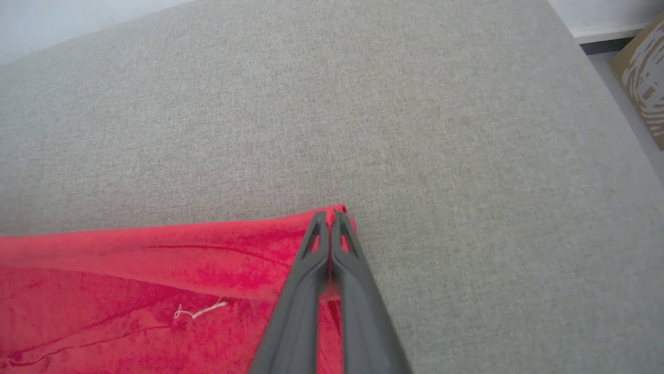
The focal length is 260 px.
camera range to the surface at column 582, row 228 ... 15.7cm
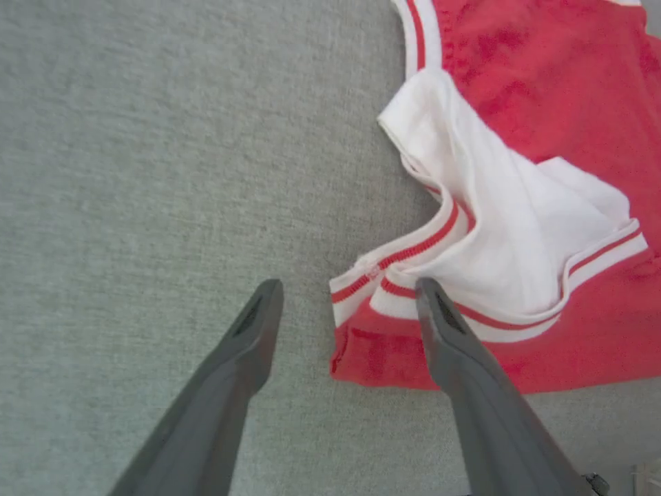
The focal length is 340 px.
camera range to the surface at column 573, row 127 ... 16.0cm
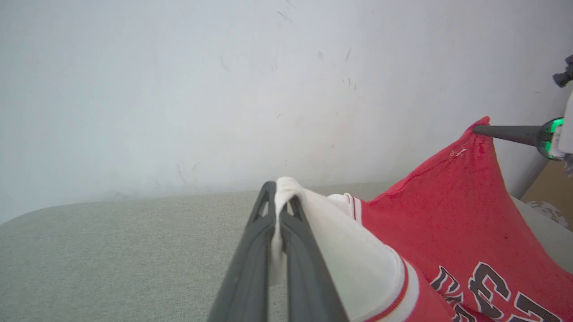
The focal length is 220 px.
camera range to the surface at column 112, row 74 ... 41.1cm
